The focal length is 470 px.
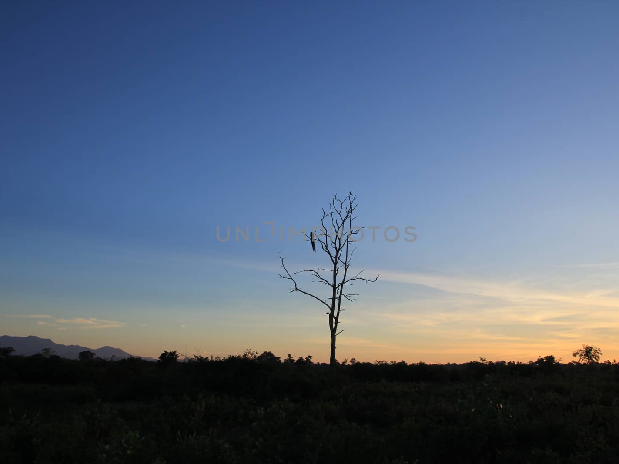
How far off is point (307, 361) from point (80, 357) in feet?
48.4

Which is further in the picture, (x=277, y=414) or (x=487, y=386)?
(x=487, y=386)

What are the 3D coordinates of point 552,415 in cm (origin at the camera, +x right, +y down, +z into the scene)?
(586, 442, 1124)

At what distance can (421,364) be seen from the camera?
81.2 feet

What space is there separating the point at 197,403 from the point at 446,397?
8666 mm

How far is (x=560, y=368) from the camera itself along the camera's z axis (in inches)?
985

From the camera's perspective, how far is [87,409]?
1409 centimetres

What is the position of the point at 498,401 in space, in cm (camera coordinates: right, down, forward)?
(567, 508, 1397)

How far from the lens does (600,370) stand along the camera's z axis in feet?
83.1

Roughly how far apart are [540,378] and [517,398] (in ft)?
20.7

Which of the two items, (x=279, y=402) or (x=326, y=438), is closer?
(x=326, y=438)

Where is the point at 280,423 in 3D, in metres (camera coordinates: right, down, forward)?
(-0.74, 4.87, 11.88)

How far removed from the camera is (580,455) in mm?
8970

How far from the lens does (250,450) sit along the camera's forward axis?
31.3 ft

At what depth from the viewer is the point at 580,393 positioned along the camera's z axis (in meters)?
14.7

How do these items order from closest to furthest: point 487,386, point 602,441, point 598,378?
point 602,441 < point 487,386 < point 598,378

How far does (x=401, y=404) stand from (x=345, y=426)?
3.29m

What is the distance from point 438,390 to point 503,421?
754cm

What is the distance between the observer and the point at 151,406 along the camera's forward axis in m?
14.3

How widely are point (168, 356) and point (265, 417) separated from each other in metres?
16.3

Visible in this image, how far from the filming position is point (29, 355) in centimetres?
2453

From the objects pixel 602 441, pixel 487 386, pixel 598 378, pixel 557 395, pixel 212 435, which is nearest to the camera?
pixel 602 441

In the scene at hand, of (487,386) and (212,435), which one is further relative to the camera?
(487,386)
